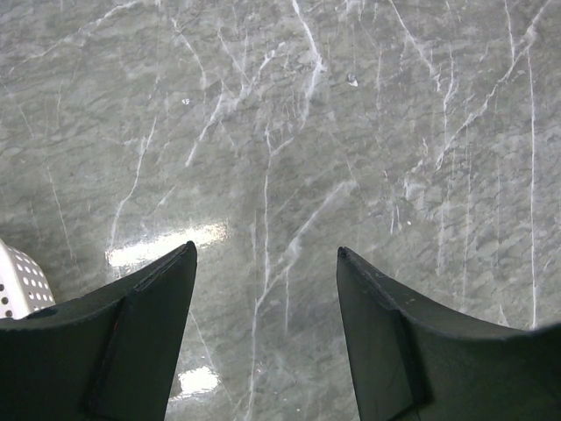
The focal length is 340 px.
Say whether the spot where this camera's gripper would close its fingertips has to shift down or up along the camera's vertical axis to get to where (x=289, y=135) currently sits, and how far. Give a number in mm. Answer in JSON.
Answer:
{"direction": "up", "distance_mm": 96}

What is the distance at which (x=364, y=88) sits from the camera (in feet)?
1.20

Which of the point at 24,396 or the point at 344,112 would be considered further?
the point at 344,112

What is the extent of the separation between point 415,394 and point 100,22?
0.42 m

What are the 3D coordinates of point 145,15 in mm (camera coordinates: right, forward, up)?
(-138, 351, 204)

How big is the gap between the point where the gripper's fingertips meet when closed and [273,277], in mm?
182

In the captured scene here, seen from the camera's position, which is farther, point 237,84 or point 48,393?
point 237,84

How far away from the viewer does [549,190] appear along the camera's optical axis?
373mm

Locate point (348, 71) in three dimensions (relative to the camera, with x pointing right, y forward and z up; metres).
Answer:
(0.074, 0.368, 0.152)

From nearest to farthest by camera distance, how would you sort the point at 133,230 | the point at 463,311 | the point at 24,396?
the point at 24,396
the point at 133,230
the point at 463,311

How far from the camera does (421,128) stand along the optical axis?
367 mm

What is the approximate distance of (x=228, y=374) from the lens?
30.9 centimetres

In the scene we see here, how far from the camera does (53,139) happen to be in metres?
0.32

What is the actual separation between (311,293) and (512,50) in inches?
14.38

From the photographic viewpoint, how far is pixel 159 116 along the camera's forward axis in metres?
0.34

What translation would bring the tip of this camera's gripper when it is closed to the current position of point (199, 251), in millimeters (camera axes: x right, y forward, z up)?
(-69, 173, -18)

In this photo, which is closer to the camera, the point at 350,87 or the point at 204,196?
the point at 204,196

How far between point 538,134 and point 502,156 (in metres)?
0.06

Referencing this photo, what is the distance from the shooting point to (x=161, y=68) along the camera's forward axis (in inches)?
13.56

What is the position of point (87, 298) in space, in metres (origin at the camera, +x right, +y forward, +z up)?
(-0.050, 0.088, -0.022)

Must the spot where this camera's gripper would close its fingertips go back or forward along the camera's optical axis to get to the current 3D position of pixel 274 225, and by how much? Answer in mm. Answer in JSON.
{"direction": "forward", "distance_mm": 184}

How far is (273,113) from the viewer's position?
13.80 inches

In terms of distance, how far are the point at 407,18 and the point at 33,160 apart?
1.372 feet

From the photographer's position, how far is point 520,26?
402mm

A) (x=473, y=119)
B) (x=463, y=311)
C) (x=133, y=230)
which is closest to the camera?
(x=133, y=230)

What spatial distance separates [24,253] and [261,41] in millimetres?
307

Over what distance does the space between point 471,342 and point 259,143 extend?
0.31 m
